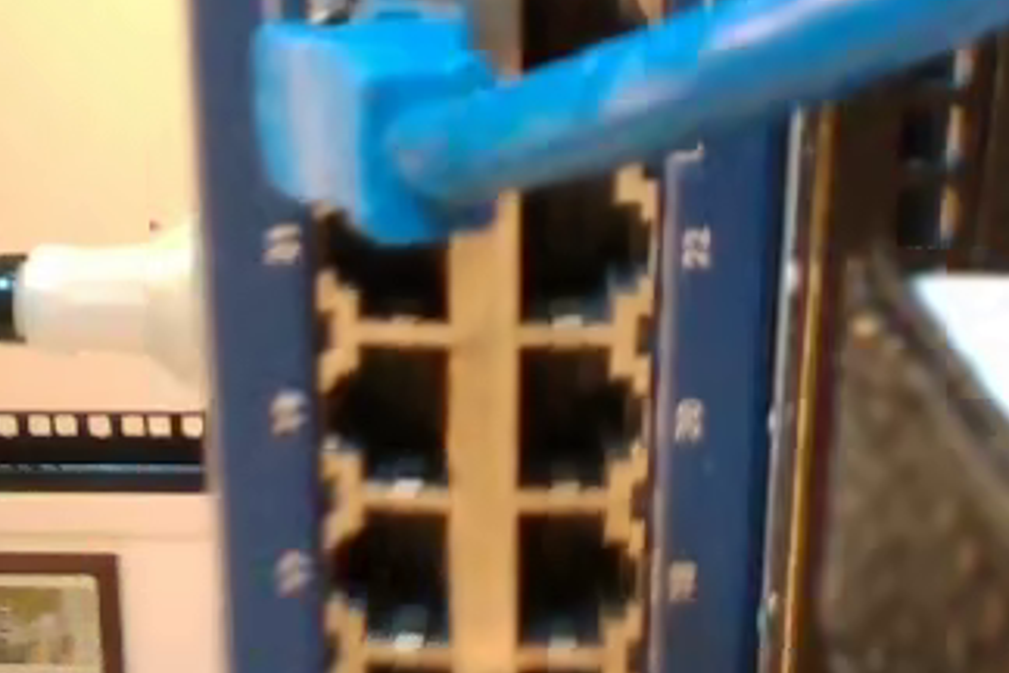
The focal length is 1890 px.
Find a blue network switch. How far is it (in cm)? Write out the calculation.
Pixel: (496, 440)
Endpoints: (213, 299), (773, 299)
Size in pixels = 773 − 213 = 560 px
True size ≈ 4.3 cm
Distance = focal length × true size ÷ size in pixels = 1890 × 4.3 ÷ 560 = 14.5 cm
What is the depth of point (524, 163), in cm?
9.6
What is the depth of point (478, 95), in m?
0.101
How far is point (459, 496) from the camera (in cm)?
15.1
